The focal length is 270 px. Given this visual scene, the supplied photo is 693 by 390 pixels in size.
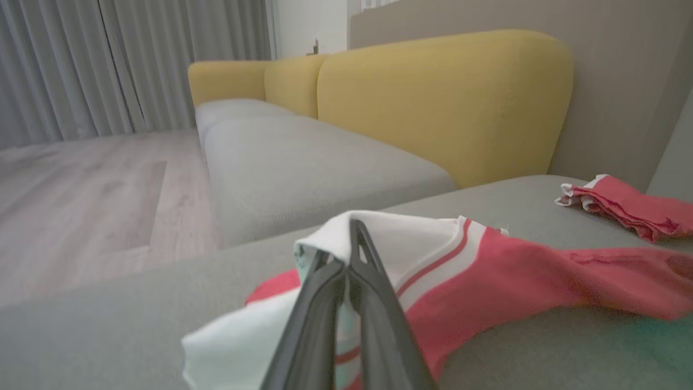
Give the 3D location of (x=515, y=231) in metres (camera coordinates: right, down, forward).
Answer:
(0.223, 0.048, 0.354)

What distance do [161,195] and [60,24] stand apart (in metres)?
2.432

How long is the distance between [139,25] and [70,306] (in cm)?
343.0

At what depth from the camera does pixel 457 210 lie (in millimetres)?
419

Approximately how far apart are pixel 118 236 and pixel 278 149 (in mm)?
801

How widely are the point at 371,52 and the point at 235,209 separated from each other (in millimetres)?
887

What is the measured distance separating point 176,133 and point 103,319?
10.029 ft

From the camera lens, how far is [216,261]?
31.7cm

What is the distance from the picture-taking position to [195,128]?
303.9cm

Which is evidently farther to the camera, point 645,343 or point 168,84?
point 168,84

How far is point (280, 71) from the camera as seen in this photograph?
2.046 m

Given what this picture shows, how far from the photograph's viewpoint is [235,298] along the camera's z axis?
0.255 meters

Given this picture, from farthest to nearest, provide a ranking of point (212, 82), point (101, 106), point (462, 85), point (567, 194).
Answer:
point (101, 106) > point (212, 82) > point (462, 85) > point (567, 194)

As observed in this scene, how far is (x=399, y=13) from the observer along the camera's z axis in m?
1.328

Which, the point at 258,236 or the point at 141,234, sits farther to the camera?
the point at 141,234

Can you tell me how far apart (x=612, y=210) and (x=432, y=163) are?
0.461 meters

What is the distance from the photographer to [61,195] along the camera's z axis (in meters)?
1.412

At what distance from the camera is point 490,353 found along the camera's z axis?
195mm

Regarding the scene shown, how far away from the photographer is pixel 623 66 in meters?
0.668

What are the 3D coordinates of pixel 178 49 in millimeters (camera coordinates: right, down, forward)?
(-1744, -1518, 2850)

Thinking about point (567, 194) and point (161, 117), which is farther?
point (161, 117)

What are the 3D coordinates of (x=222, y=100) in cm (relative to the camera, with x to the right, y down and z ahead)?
(-103.2, -78.9, 229.8)

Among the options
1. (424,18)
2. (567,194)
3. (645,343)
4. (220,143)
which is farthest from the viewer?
(424,18)
